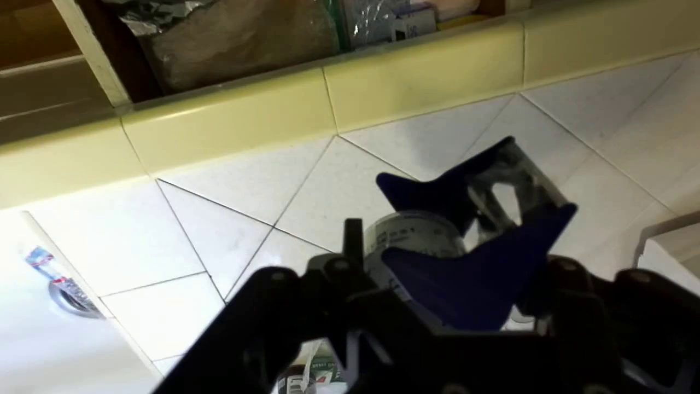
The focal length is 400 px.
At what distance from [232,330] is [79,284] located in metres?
0.366

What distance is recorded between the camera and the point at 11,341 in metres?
0.628

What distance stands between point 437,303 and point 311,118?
0.211 meters

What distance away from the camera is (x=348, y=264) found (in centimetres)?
12.3

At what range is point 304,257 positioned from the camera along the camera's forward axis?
15.62 inches

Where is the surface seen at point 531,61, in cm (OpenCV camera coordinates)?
(14.1, -10.8, 31.5)

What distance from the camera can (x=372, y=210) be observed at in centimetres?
37.7

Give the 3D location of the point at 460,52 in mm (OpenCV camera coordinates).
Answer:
(82, -111, 304)

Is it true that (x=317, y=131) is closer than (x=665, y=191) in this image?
Yes

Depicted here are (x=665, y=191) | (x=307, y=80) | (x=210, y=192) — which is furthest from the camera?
(x=665, y=191)

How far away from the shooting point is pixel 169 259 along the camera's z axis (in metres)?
0.376

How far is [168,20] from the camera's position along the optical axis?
0.436 metres

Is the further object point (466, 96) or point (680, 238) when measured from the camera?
point (680, 238)

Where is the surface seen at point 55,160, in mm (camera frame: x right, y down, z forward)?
(-227, -30, 307)

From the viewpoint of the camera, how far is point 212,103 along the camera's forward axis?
0.301 metres

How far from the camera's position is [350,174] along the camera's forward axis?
352 millimetres

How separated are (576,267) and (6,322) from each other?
0.777 metres

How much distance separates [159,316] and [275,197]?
0.188 metres

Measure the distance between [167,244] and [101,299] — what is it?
9.6 cm

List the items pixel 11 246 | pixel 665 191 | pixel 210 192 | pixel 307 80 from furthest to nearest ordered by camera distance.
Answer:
pixel 11 246, pixel 665 191, pixel 210 192, pixel 307 80

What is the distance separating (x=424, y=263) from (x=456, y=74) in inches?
8.48

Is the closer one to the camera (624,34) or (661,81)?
(624,34)

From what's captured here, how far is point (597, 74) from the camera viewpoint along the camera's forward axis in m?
0.331
